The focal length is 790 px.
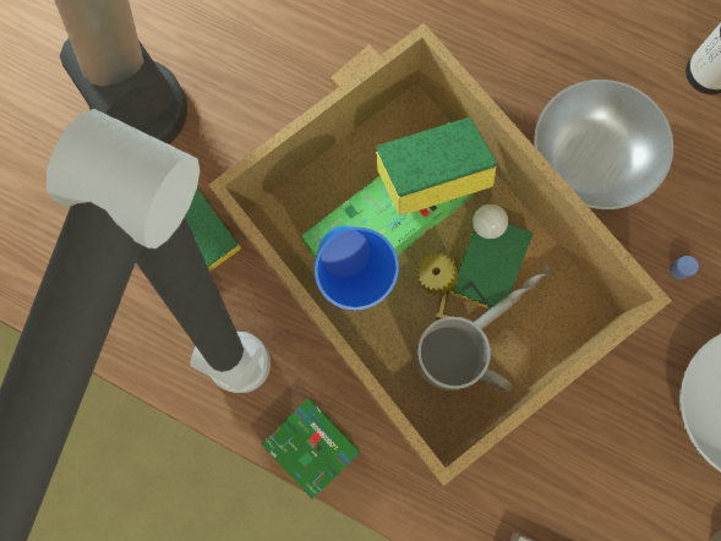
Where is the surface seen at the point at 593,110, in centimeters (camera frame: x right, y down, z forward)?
(28.2, -19.4, 96.8)

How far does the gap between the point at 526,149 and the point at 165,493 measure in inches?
40.13

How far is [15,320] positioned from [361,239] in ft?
1.44

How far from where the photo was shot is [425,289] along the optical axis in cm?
91.8

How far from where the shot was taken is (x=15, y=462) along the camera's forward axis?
1.286 feet

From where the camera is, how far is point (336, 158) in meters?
0.97

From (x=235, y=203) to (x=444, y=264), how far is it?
0.812 feet

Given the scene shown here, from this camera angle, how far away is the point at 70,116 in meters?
1.00

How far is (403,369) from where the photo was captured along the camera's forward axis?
924 mm

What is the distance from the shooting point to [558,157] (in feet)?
3.18

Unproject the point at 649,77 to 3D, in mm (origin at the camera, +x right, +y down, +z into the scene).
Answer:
(359, -240, 992)

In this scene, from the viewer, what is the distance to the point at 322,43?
3.310ft

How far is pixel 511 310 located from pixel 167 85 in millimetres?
474

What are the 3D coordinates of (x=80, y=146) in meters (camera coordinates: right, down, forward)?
(-0.138, -0.061, 0.384)

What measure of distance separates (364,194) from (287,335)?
0.19 meters

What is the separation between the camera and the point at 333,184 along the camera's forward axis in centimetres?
96.9

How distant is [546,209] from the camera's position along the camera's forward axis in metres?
0.91
